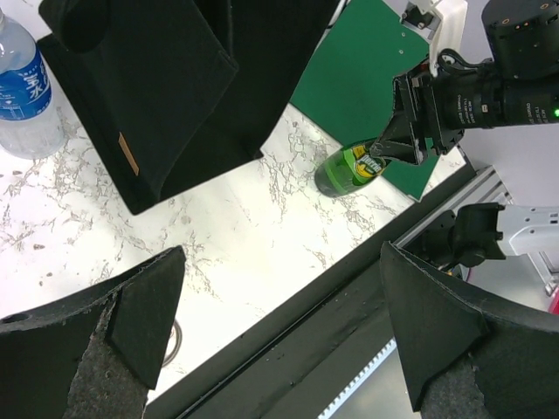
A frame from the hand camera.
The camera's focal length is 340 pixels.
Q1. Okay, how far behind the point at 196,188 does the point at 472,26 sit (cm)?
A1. 20.9

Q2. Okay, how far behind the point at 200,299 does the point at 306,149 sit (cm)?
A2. 13.1

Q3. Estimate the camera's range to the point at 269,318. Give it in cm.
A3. 47.7

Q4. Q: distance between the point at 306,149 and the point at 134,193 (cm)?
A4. 27.8

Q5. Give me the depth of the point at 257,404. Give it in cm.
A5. 43.5

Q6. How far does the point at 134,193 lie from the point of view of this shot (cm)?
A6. 43.1

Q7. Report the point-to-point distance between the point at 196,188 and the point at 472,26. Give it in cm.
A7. 64.2

